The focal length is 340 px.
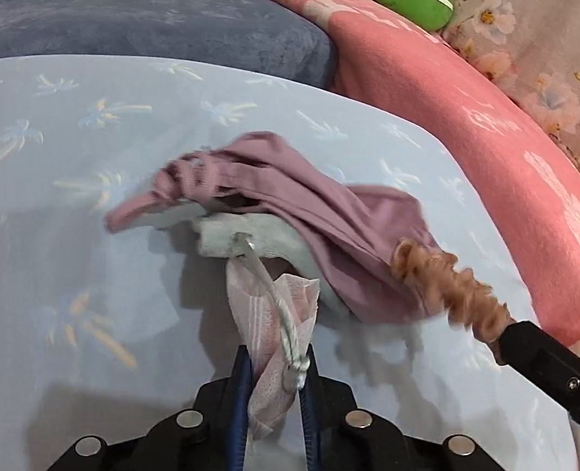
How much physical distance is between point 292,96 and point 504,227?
13.66 inches

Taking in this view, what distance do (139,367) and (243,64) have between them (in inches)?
20.05

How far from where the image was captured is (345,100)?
1.221ft

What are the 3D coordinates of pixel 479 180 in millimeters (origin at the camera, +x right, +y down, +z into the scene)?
(279, -87, 437)

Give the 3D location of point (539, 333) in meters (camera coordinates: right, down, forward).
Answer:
(0.101, 0.036, 0.104)

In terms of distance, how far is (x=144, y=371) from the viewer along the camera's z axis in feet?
0.425

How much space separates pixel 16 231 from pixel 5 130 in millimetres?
106

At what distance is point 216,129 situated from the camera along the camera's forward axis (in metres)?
0.247

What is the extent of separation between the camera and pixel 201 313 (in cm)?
15.7

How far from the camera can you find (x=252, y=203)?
0.150 meters

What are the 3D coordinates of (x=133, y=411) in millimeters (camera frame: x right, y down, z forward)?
(-66, 73, 117)

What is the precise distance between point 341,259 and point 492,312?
70 mm

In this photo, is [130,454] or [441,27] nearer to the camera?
[130,454]

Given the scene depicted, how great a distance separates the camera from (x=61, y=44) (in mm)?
291

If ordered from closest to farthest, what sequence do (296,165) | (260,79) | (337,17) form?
(296,165) → (260,79) → (337,17)

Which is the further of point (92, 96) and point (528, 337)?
point (92, 96)

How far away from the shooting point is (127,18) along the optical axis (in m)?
0.360

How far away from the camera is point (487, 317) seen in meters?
0.115

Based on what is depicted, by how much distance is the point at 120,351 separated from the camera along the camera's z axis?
0.130 meters

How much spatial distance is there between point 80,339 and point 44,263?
0.154ft

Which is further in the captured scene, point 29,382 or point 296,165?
point 296,165

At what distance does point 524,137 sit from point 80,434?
31.41 inches

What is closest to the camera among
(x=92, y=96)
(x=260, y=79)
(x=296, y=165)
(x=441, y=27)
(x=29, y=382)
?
(x=29, y=382)
